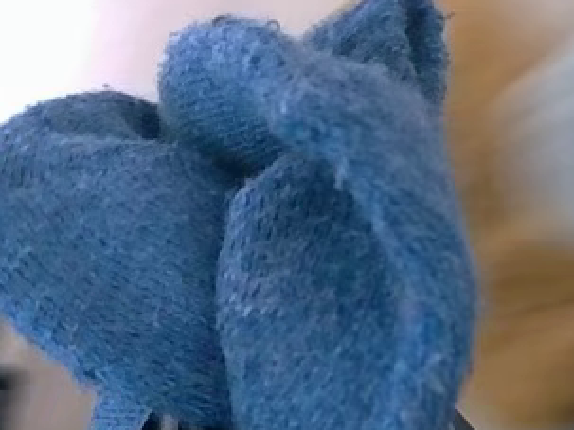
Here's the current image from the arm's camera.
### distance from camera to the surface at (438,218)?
0.063 m

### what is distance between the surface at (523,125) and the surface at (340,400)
0.167 m

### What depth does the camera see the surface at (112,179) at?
0.075 m

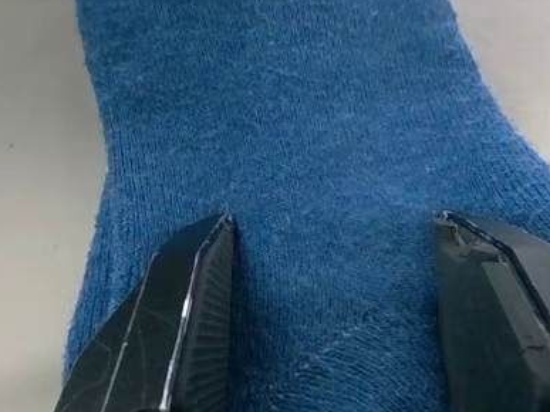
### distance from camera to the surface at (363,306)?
0.092 m

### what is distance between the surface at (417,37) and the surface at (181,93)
0.050 m

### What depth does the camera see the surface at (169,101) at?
0.111 m

